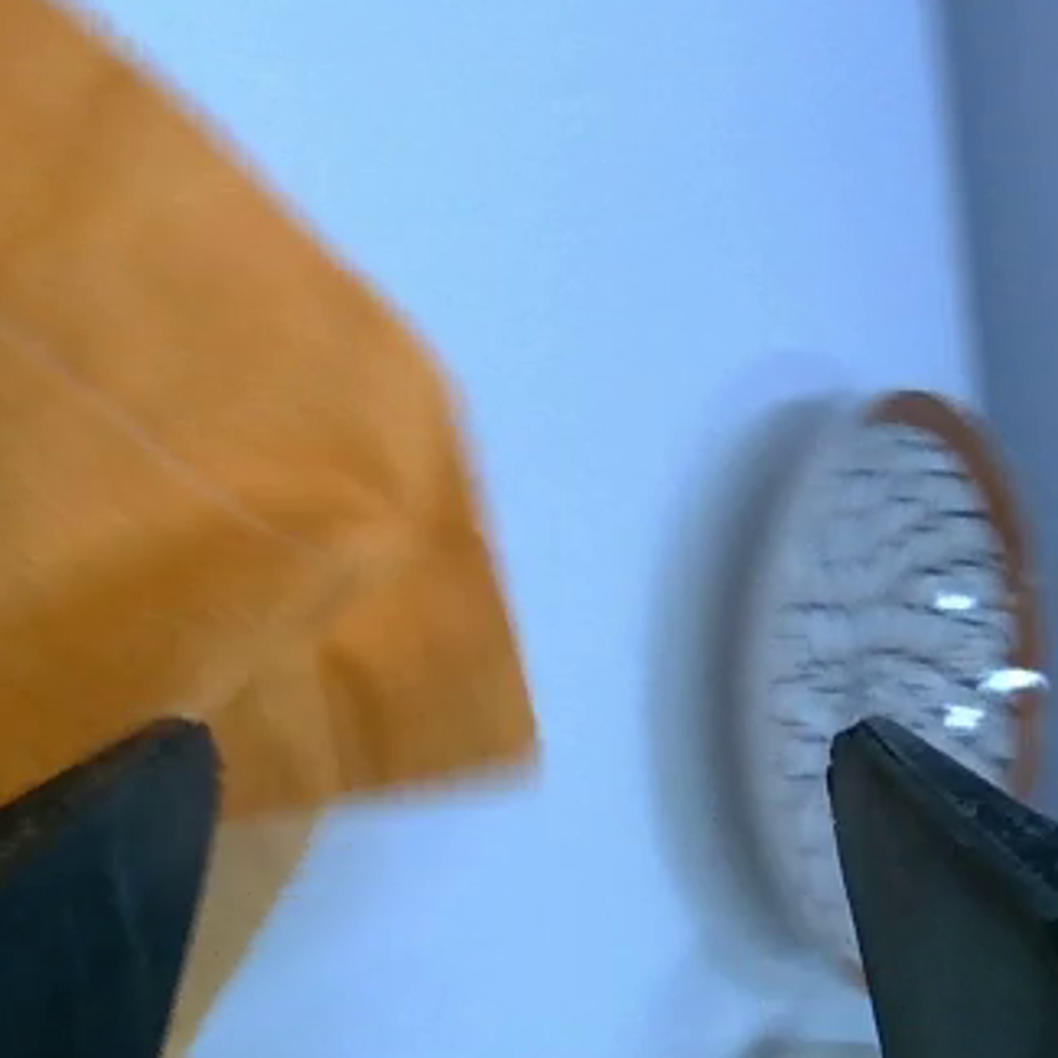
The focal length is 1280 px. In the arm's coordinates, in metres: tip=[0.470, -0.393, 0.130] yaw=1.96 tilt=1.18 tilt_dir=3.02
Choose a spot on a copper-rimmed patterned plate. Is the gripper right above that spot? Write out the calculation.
Copper-rimmed patterned plate: at (903, 649)
Going straight down, the gripper lands at: (61, 719)
Gap right in the picture ~ 0.312 m
Gap up in the picture ~ 0.013 m
Picture right, in the arm's axes = (cos(yaw), sin(yaw)) = (cos(1.96), sin(1.96)) = (-0.379, 0.925)
Picture up, in the arm's axes = (-sin(yaw), cos(yaw)) = (-0.925, -0.379)
Move = gap right * picture right + gap up * picture up = 0.312 * (-0.379, 0.925) + 0.013 * (-0.925, -0.379) = (-0.130, 0.284) m
Target = tip + move = (0.470, -0.393) + (-0.130, 0.284) = (0.340, -0.109) m
Distance to move = sqrt((-0.130)**2 + 0.284**2) = 0.312 m
Lined up (within 0.02 m)? 0.312 >= 0.02, so no
